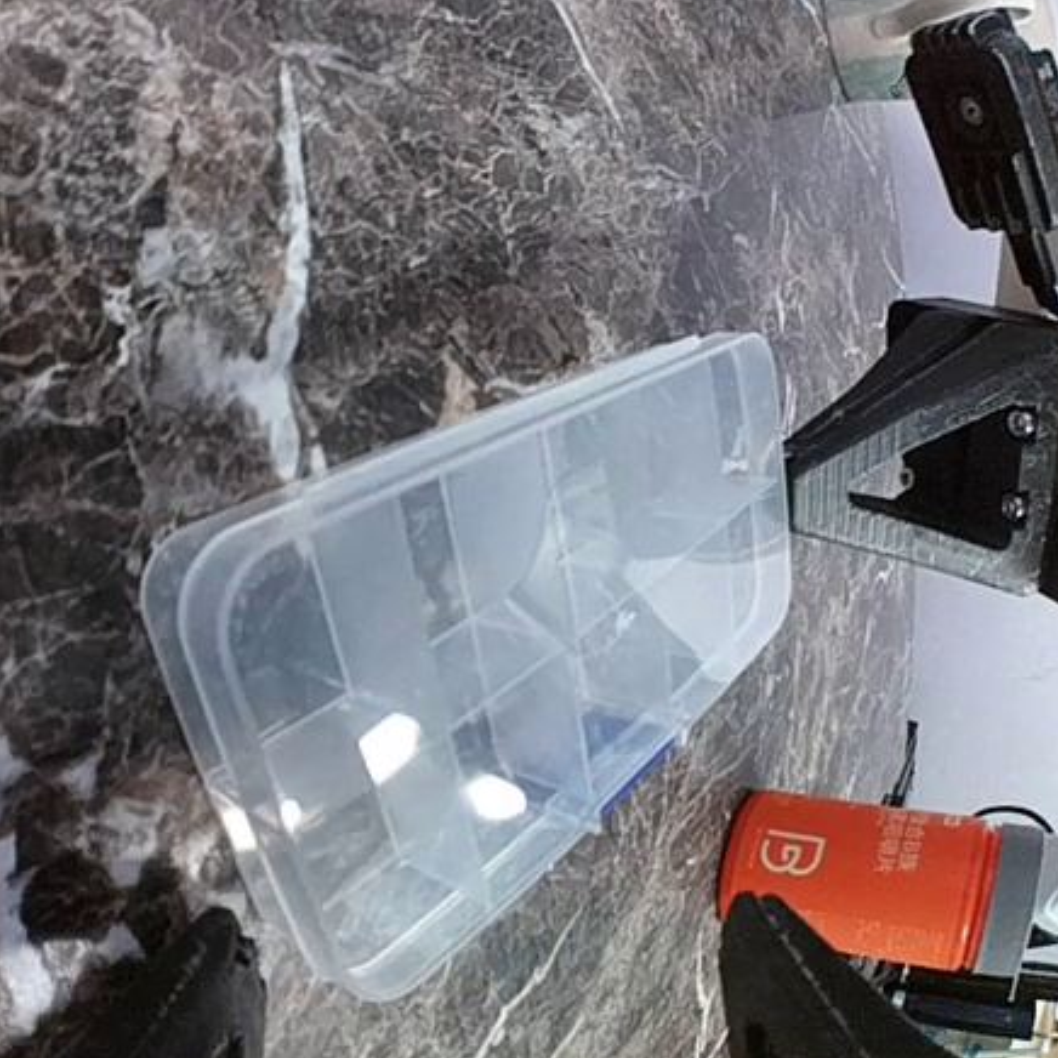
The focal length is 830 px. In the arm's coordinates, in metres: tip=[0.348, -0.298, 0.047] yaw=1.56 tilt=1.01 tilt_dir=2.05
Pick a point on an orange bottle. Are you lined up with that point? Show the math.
Orange bottle: at (862, 884)
Going straight down, the gripper lands at: (310, 877)
Error right in the image ≈ 0.177 m
Error up in the image ≈ -0.068 m
Image right, in the arm's axes = (cos(yaw), sin(yaw)) = (cos(1.56), sin(1.56)) = (0.011, 1.000)
Image up, in the arm's axes = (-sin(yaw), cos(yaw)) = (-1.000, 0.011)
Move = error right × image right + error up × image up = 0.177 × (0.011, 1.000) + (-0.068) × (-1.000, 0.011) = (0.070, 0.176) m
New position = tip + move = (0.348, -0.298) + (0.070, 0.176) = (0.418, -0.122) m
Length of the move = √(0.070² + 0.176²) = 0.189 m
Lined up (within 0.02 m)? 0.189 ≥ 0.02, so no
